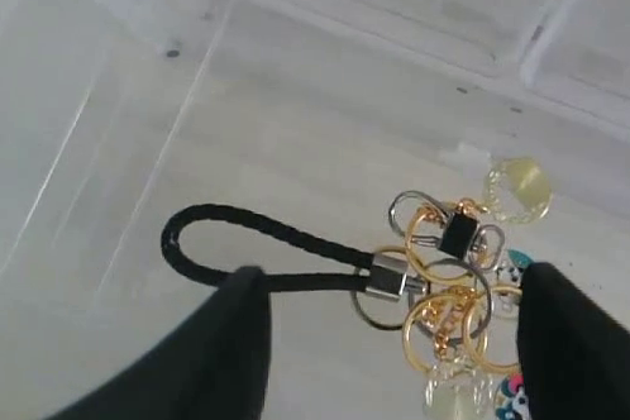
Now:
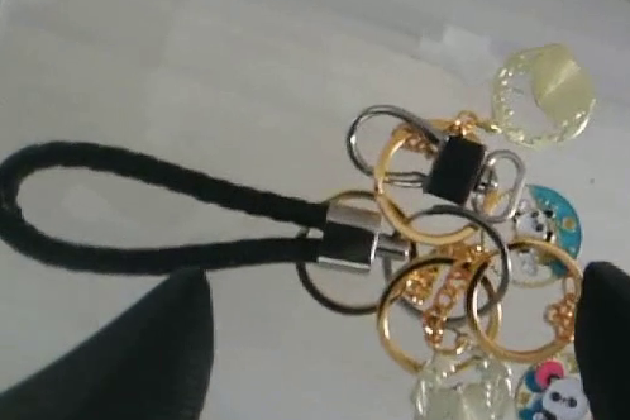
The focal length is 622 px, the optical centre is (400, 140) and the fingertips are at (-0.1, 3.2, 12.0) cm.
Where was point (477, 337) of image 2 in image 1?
[469, 352]
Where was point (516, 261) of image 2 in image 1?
[498, 301]
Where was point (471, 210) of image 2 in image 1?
[467, 263]
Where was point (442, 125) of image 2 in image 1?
[450, 206]
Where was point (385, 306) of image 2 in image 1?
[407, 325]
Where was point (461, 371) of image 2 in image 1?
[457, 376]
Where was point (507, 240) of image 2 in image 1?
[492, 286]
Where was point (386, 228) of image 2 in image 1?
[411, 272]
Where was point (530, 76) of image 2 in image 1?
[510, 177]
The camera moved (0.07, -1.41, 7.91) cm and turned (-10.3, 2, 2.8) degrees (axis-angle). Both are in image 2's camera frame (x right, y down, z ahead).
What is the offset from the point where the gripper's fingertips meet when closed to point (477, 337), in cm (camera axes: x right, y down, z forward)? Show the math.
Same point in image 1: (469, 352)
Lens distortion: small
Without the rotation = (469, 352) rotated by (10.3, -2, -2.8) degrees = (452, 230)
Disparity in y = 230 − 337 = -107 px
Pixels from centre = 230 − 140 = 90 px
Depth = (focal length × move down − pixels from centre × move ahead) / disparity = (622 × (-1.41) − 90 × 7.91) / (-107) = (-877.02 − 711.9) / (-107) = -1588.92 / (-107) = 14.8 cm
Right of the camera = (x − centre x) × depth / focal length = (477 − 400) × 14.8 / 622 = 1.8 cm
Down from the camera = (y − centre y) × depth / focal length = (337 − 140) × 14.8 / 622 = 4.7 cm
From the fingertips = (right, down, depth) − fingertips = (1.8, 4.7, 14.8) − (-0.1, 3.2, 12.0) = (1.9, 1.5, 2.8) cm
Between the fingers? no
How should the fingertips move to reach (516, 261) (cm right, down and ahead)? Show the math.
Same point in image 1: (498, 301)
Lens distortion: small
Without the rotation = (498, 301) rotated by (10.3, -2, -2.8) degrees = (478, 181)
Disparity in y = 181 − 261 = -80 px
Pixels from centre = 181 − 140 = 41 px
Depth = (focal length × move down − pixels from centre × move ahead) / disparity = (622 × (-1.41) − 41 × 7.91) / (-80) = (-877.02 − 324.31) / (-80) = -1201.33 / (-80) = 15.0 cm
Right of the camera = (x − centre x) × depth / focal length = (516 − 400) × 15.0 / 622 = 2.8 cm
Down from the camera = (y − centre y) × depth / focal length = (261 − 140) × 15.0 / 622 = 2.9 cm
From the fingertips = (right, down, depth) − fingertips = (2.8, 2.9, 15.0) − (-0.1, 3.2, 12.0) = (2.9, -0.3, 3.0) cm
Between the fingers? no
